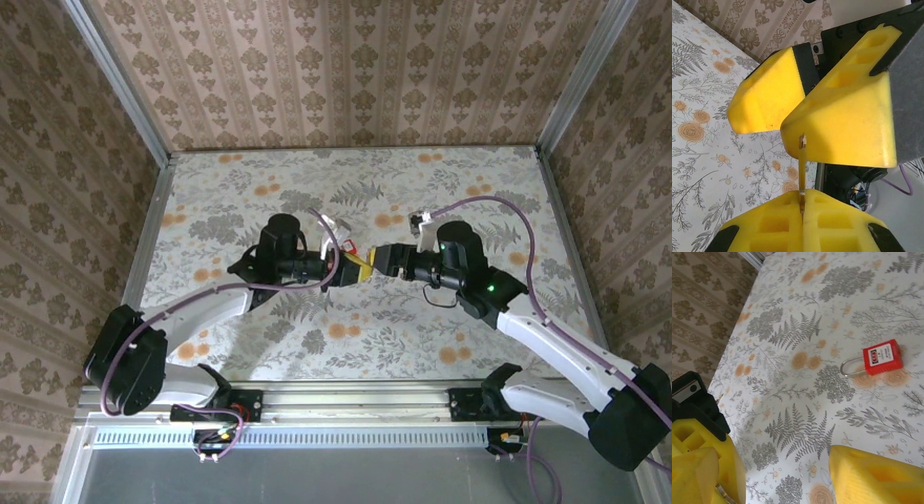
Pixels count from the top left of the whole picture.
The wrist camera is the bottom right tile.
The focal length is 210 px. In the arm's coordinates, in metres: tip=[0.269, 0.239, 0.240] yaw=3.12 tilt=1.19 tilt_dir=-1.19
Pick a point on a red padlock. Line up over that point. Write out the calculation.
Red padlock: pixel (881, 358)
Where the gripper would land: (912, 486)
Gap right in the picture ≈ 0.024 m, ignoring height (the point only appears left of the landing spot because of the viewpoint)
Gap up in the picture ≈ 0.157 m
Picture right, in the arm's axes = (cos(yaw), sin(yaw)) = (cos(3.12), sin(3.12)) = (-1.000, 0.022)
Picture up, in the arm's axes = (-sin(yaw), cos(yaw)) = (-0.022, -1.000)
Move = gap right × picture right + gap up × picture up = 0.024 × (-1.000, 0.022) + 0.157 × (-0.022, -1.000) = (-0.027, -0.156) m
New position = tip + move = (0.269, 0.239) + (-0.027, -0.156) = (0.242, 0.083) m
Distance to move = √((-0.027)² + (-0.156)²) = 0.158 m
Lined up before moving (within 0.02 m)? 0.158 ≥ 0.02, so no
